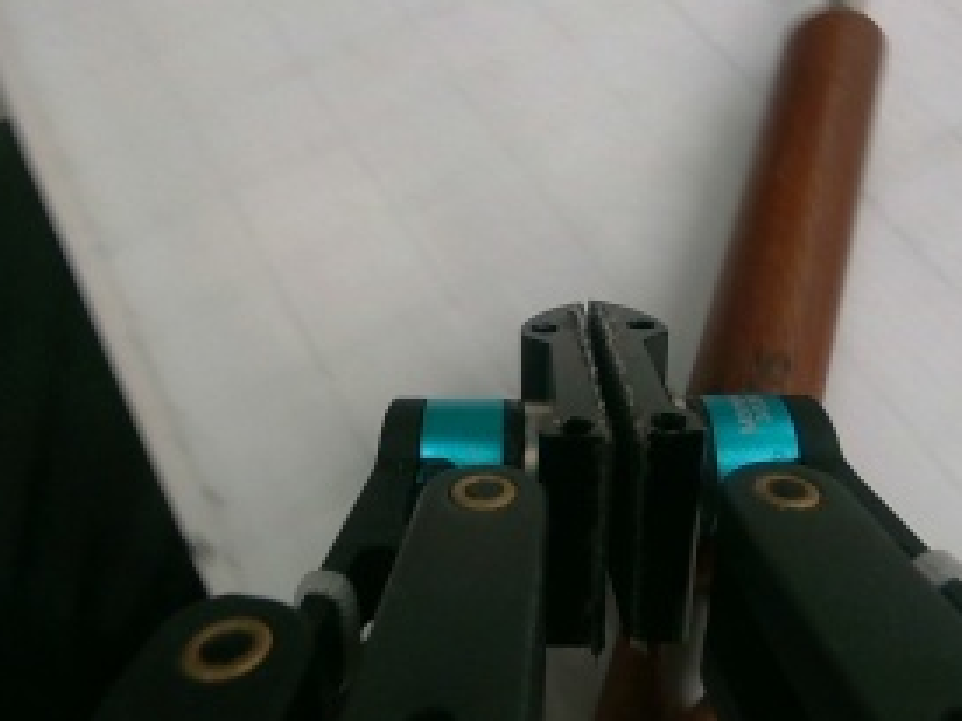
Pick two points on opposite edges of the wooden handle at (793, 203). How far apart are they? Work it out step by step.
Real size: about 1.8 cm
Endpoints: (745, 194), (855, 216)
Apparent size = sqrt((855 - 745)^2 + (216 - 194)^2) = 112 px
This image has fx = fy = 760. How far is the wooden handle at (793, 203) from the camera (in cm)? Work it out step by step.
Distance from the camera = focal length * real size / apparent size = 760 * 1.8 / 112 = 12.2 cm
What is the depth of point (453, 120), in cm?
14.3
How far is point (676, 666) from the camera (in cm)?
8.0
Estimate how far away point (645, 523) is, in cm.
7.3
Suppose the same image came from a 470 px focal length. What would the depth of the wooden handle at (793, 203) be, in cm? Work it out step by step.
Distance from the camera = focal length * real size / apparent size = 470 * 1.8 / 112 = 7.6 cm
